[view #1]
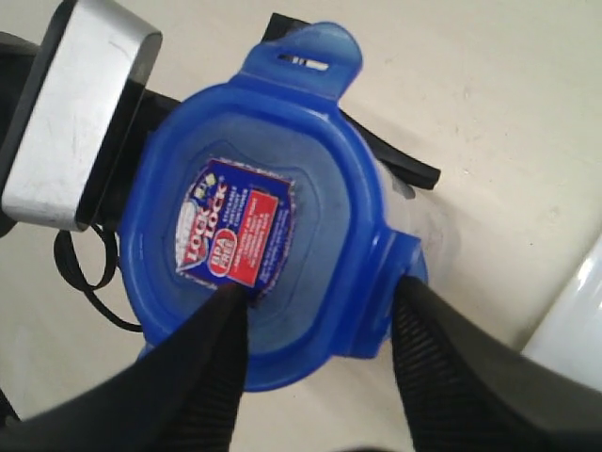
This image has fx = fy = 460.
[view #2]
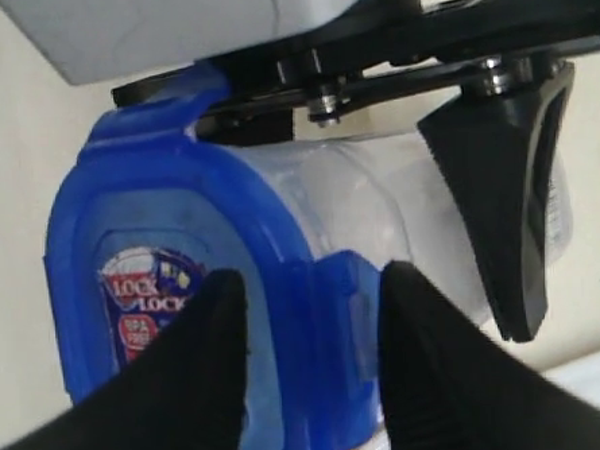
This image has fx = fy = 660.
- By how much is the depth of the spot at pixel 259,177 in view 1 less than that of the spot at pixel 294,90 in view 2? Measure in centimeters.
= 2.4
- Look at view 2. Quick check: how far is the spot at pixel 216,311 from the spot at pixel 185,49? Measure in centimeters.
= 4.5
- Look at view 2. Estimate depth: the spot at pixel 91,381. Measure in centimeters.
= 13.7
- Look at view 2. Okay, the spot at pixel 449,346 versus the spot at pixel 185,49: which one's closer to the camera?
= spot at pixel 449,346
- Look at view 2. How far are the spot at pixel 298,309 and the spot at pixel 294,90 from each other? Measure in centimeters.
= 5.2
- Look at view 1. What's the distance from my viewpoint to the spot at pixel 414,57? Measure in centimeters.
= 27.5
